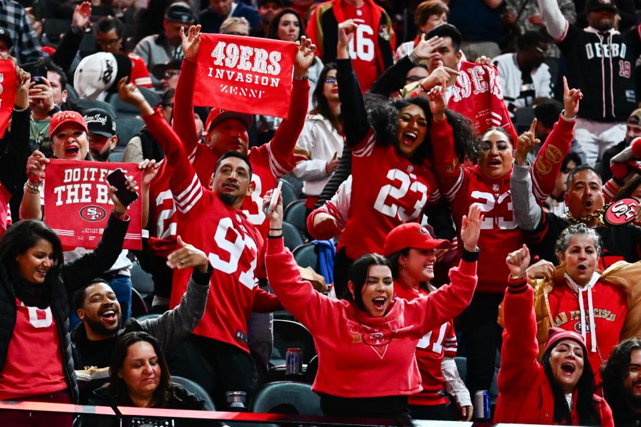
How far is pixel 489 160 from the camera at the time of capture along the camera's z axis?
13.2 metres

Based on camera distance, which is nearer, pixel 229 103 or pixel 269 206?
pixel 269 206

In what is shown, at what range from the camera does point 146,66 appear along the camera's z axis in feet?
69.2

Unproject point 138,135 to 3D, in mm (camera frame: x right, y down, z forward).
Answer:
(-1134, -486, 14461)

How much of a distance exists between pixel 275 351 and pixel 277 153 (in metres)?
1.14

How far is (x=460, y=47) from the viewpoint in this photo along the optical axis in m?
21.8

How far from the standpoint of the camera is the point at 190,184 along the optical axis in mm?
11711

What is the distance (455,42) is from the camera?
17.1 meters

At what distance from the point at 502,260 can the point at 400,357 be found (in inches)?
117

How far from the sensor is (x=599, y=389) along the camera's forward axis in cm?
1119

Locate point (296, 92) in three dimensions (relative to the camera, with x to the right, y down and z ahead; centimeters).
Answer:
(-14, -69, 1335)

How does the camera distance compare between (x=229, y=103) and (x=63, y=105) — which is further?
(x=63, y=105)

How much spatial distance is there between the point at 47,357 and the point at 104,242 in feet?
2.87

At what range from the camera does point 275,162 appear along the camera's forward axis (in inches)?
528

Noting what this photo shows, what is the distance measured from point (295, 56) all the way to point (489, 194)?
4.67 feet

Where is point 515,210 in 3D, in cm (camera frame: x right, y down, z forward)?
(109, -2, 1295)

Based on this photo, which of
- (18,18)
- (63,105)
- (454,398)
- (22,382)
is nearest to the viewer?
(22,382)

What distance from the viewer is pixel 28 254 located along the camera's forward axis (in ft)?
32.9

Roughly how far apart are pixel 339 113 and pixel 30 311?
724 centimetres

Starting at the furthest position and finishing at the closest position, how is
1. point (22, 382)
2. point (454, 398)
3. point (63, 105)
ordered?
1. point (63, 105)
2. point (454, 398)
3. point (22, 382)

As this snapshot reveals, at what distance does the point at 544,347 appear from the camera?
38.5 feet

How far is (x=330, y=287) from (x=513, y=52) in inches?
338

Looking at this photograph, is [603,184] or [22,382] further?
[603,184]
